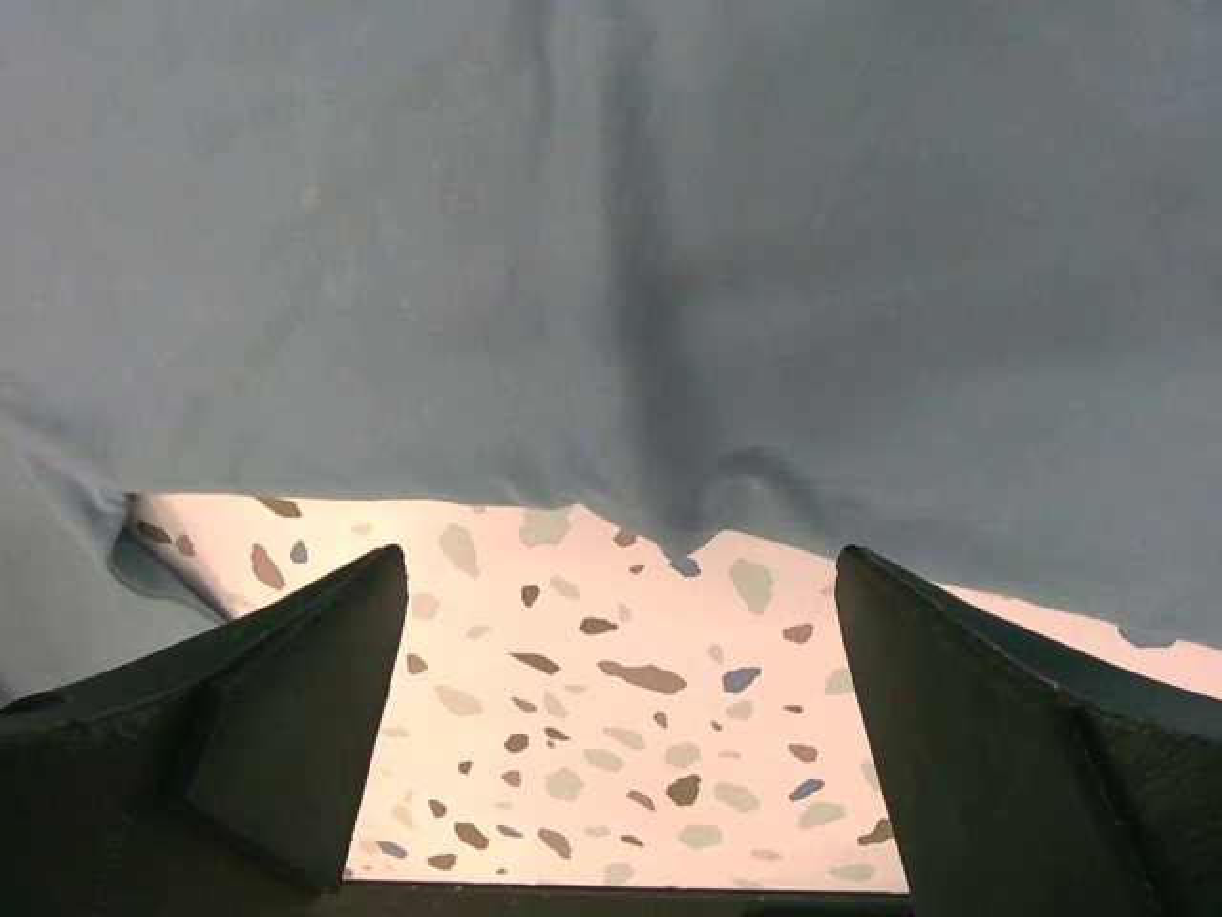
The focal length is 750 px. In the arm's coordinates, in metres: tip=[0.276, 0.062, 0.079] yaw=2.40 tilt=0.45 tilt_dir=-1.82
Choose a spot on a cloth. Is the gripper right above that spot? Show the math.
Cloth: pixel (816, 276)
Where the gripper would land: (678, 420)
Gap right in the picture ≈ 0.033 m
Gap up in the picture ≈ 0.042 m
Picture right, in the arm's axes = (cos(yaw), sin(yaw)) = (cos(2.40), sin(2.40)) = (-0.737, 0.675)
Picture up, in the arm's axes = (-sin(yaw), cos(yaw)) = (-0.675, -0.737)
Move = gap right × picture right + gap up × picture up = 0.033 × (-0.737, 0.675) + 0.042 × (-0.675, -0.737) = (-0.053, -0.009) m
Target = tip + move = (0.276, 0.062) + (-0.053, -0.009) = (0.223, 0.053) m
Distance to move = √((-0.053)² + (-0.009)²) = 0.054 m
Lined up (within 0.02 m)? 0.054 ≥ 0.02, so no
